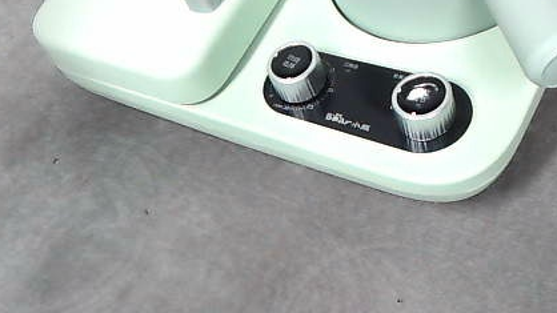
(1) Between the lid @ (115, 23) and the knob @ (295, 69), which would max() with key set to pixel x return, the lid @ (115, 23) or the knob @ (295, 69)?
Solution: The knob.
(2) Which of the lid @ (115, 23) or the knob @ (295, 69) does not have the other one to its left, from the camera's view?
Solution: The lid.
